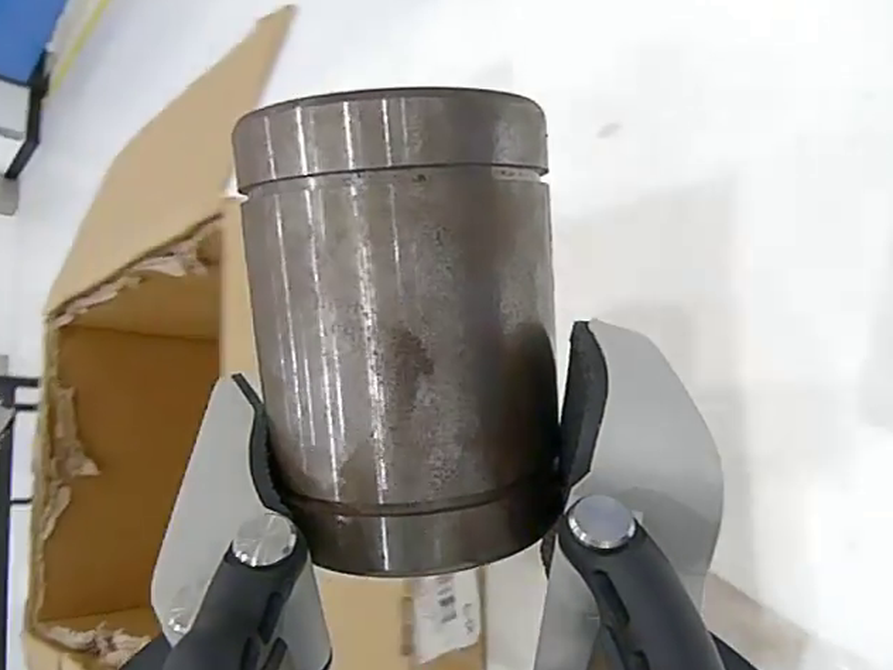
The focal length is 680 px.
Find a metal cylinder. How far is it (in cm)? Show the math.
Position in the image: (392, 298)
Edge pixels: (385, 90), (430, 574)
Size in the image = √((430 - 385)² + (574 - 90)²) = 486 px
Physical size ≈ 7.1 cm
Distance from the camera = focal length · physical size / size in the image = 680 · 7.1 / 486 = 9.9 cm
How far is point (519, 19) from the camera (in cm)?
40.8
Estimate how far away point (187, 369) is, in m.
0.55
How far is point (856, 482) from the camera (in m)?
0.26
